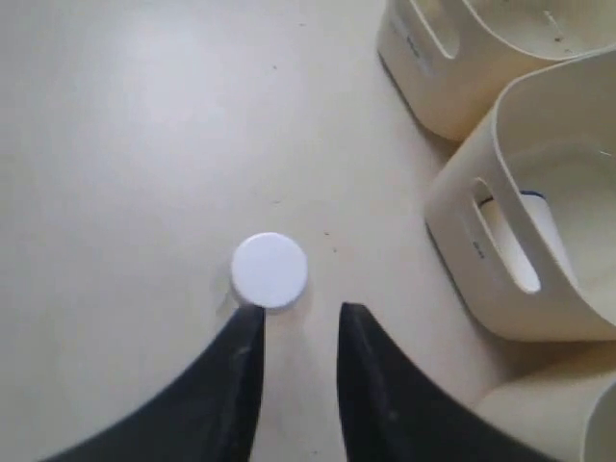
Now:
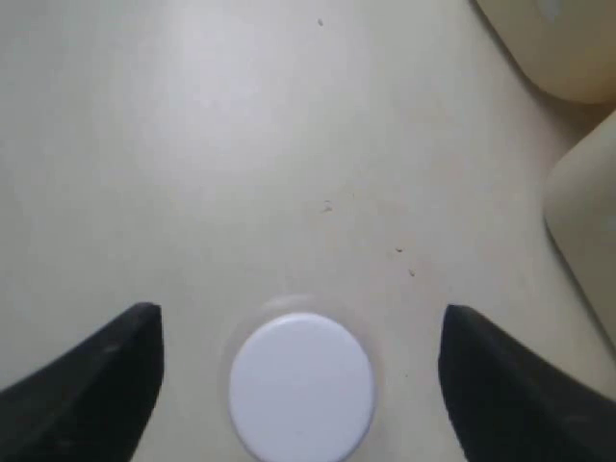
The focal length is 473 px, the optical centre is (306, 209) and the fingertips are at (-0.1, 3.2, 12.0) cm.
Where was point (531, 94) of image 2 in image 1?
[420, 131]
